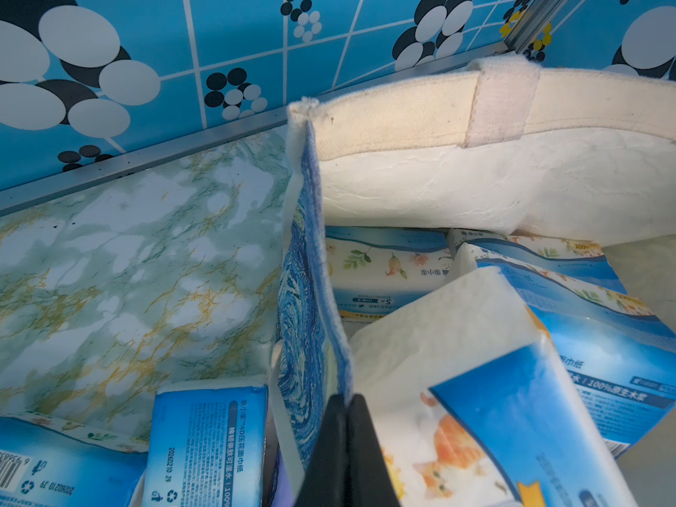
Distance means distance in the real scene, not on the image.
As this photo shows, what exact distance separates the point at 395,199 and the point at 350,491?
139 millimetres

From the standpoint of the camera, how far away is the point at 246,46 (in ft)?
1.091

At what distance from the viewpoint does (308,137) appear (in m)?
0.109

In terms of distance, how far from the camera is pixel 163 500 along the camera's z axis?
0.239m

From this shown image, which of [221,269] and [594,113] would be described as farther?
[221,269]

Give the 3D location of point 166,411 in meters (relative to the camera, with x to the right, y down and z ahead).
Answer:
(-0.140, 0.120, 0.253)

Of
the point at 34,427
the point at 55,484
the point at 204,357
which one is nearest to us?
the point at 55,484

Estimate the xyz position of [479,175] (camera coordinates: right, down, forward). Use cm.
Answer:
(8.2, -4.3, 17.3)

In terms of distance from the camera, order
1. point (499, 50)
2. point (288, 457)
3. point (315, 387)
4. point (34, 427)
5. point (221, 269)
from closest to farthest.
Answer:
point (288, 457) → point (315, 387) → point (34, 427) → point (221, 269) → point (499, 50)

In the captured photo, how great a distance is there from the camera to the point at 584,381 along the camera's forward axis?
6.50 inches

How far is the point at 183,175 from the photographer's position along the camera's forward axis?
367 millimetres

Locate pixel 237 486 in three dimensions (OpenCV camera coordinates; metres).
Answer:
(-0.081, 0.176, 0.252)

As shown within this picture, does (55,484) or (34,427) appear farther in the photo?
(34,427)

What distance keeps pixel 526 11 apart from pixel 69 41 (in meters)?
0.708

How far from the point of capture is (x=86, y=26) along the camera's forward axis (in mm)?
248

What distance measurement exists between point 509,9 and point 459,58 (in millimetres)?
111

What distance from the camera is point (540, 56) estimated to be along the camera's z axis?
0.595 metres

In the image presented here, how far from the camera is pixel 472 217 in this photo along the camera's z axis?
212 millimetres

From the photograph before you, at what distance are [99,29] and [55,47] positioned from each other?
0.125 feet

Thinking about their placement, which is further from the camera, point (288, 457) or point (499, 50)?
point (499, 50)

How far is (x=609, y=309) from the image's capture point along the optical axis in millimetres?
182

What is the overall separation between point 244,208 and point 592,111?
13.11 inches

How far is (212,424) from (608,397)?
27.5cm
